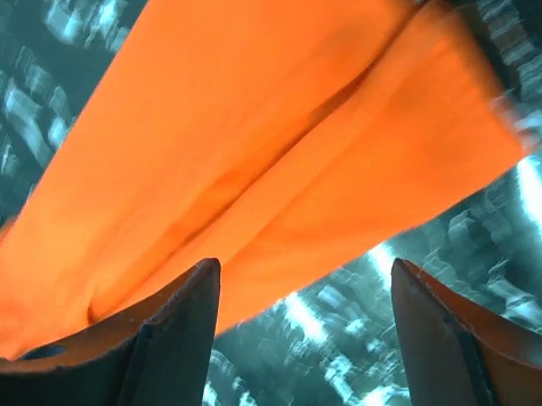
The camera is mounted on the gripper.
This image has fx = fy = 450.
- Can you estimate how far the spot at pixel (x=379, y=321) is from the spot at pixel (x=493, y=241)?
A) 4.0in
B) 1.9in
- A
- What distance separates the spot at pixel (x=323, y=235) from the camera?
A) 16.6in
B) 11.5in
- B
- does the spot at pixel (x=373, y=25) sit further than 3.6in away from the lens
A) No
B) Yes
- B
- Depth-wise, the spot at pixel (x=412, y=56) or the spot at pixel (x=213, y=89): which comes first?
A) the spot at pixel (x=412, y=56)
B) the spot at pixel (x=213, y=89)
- A
